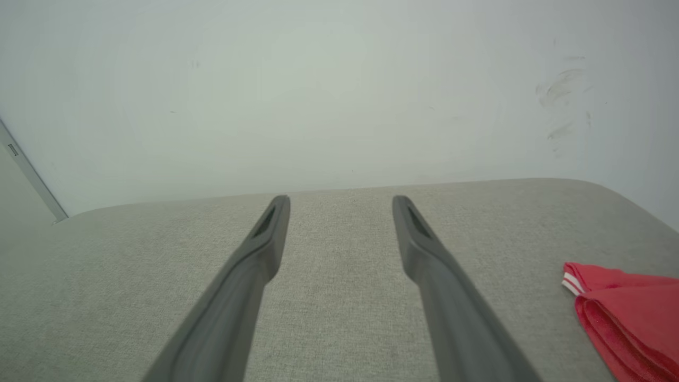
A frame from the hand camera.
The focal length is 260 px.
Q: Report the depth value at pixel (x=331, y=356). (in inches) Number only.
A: 8.0
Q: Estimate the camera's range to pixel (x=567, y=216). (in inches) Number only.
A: 12.5
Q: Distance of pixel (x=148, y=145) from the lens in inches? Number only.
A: 26.4
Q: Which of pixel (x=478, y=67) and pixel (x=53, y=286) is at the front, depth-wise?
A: pixel (x=53, y=286)
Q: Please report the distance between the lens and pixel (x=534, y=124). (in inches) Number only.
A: 20.6
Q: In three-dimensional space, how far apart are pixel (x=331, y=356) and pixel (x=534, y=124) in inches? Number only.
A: 22.9
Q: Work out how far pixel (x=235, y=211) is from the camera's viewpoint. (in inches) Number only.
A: 17.5
